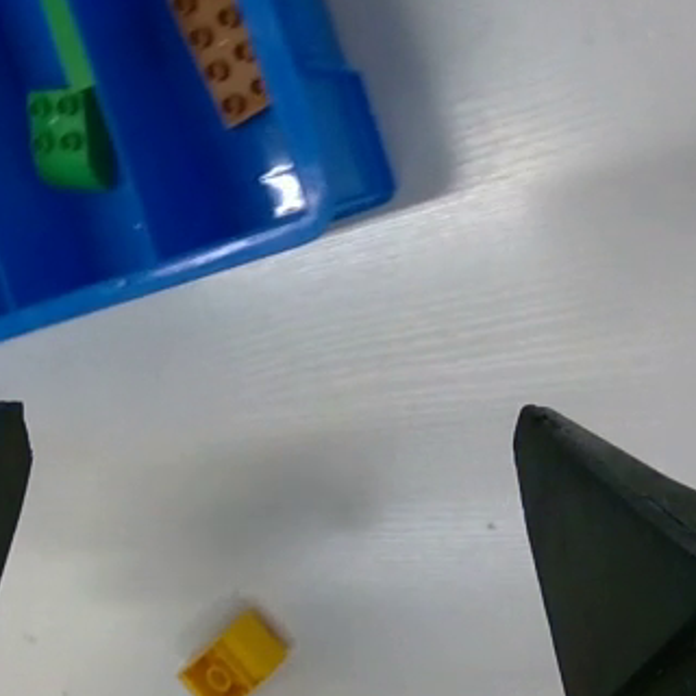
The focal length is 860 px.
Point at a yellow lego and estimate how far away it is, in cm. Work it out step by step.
Pixel: (235, 660)
Opposite edges: (212, 639), (257, 686)
Apparent span = √((257 - 212)² + (686 - 639)²) = 65 px
Actual span ≈ 3.2 cm
Distance = focal length · actual span / apparent span = 860 · 3.2 / 65 = 42.3 cm
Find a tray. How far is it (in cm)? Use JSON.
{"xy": [22, 314], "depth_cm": 34.9}
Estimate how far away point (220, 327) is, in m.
0.411
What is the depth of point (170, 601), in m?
0.465
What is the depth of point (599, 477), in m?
0.109
